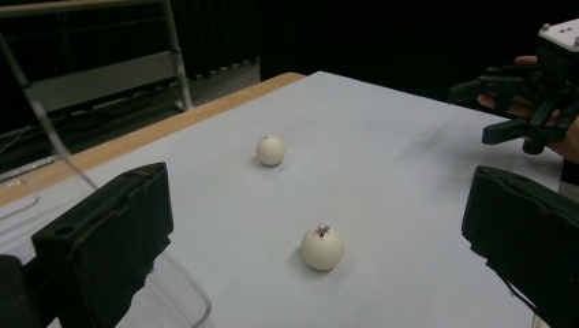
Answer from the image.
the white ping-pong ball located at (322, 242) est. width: 1.5 in.
